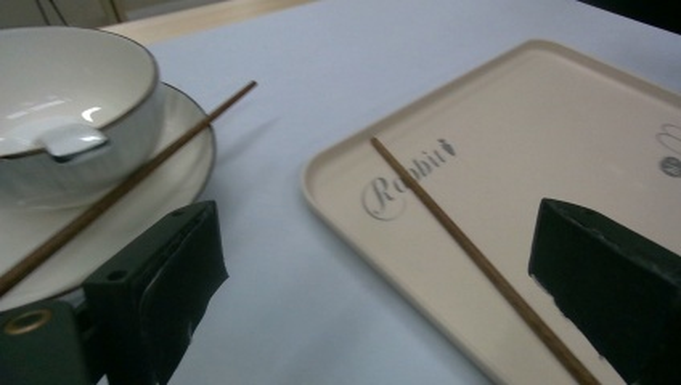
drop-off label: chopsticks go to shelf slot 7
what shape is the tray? rectangular with rounded corners
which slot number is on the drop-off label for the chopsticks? The chopsticks go to shelf slot 7.
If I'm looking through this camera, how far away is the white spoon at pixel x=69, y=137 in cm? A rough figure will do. About 13cm
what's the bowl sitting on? a white plate with a dark rim
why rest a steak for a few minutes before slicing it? Resting helps the meat hold on to its juices when it's cut.
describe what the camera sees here A robot gripper's dark fingers are over a pale table with a bowl on a plate at left, a beige tray with printed lettering at right, and two thin brown sticks.
